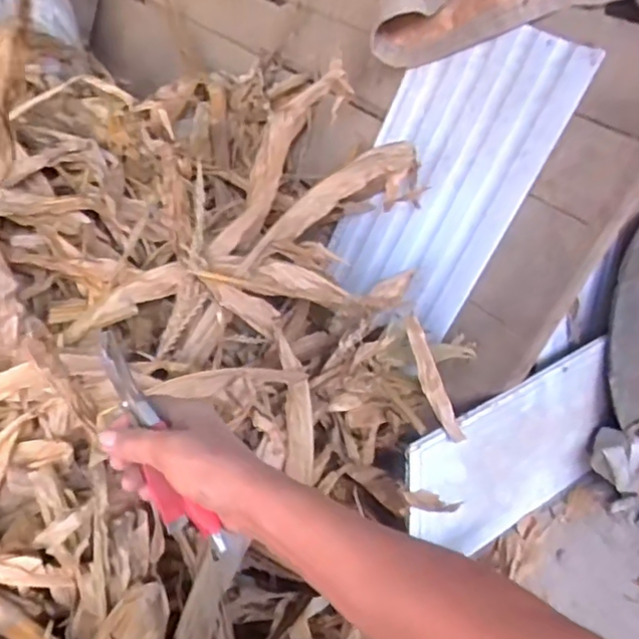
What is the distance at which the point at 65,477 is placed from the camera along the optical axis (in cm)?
77.6

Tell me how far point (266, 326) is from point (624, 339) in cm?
63.7

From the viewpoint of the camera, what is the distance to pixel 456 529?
0.948 meters

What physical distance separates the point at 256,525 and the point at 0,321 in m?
0.622

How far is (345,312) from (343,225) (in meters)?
0.330

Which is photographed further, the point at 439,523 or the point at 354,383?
the point at 439,523

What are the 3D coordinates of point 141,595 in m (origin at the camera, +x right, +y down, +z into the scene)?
(-0.197, 0.304, 0.672)

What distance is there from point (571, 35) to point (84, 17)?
162.2cm

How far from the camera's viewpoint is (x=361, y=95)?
1.116 meters

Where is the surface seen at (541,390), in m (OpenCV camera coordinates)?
(0.358, 0.114, 0.984)

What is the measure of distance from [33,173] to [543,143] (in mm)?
805

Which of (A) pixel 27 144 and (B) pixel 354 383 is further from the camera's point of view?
(A) pixel 27 144

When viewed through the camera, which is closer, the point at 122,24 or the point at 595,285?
the point at 595,285

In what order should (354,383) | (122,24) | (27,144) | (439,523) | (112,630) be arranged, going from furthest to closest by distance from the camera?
(122,24) → (27,144) → (439,523) → (354,383) → (112,630)

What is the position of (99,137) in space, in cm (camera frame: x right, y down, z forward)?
(-37.2, -30.9, 103.3)

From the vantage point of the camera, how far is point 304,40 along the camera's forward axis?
1198 millimetres

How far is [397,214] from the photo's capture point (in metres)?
1.055

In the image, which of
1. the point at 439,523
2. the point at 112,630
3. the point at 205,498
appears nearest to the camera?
the point at 205,498

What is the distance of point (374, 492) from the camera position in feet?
3.076

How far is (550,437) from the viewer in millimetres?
1049

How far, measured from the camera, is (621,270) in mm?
1048

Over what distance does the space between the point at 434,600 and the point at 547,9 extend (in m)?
0.818

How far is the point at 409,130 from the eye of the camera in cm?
103.5
